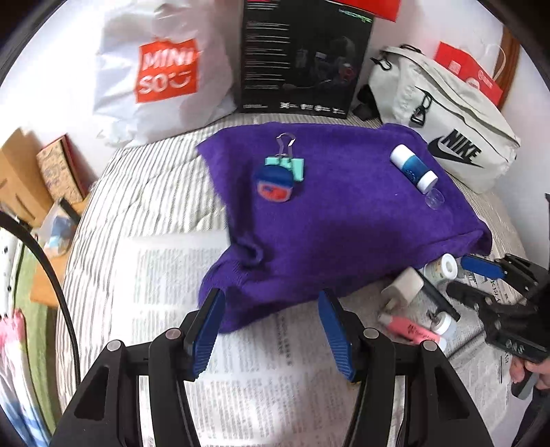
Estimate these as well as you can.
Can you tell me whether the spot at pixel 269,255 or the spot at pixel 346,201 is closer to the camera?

The spot at pixel 269,255.

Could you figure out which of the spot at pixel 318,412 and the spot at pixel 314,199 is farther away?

The spot at pixel 314,199.

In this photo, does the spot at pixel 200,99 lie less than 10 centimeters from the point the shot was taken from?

No.

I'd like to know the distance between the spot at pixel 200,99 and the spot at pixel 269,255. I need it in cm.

Roughly 24.1 centimeters.

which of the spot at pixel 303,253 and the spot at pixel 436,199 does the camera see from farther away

The spot at pixel 436,199.

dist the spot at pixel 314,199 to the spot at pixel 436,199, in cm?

Roughly 20.5 centimeters.

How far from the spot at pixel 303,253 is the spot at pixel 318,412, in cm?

Roughly 13.8 centimeters.

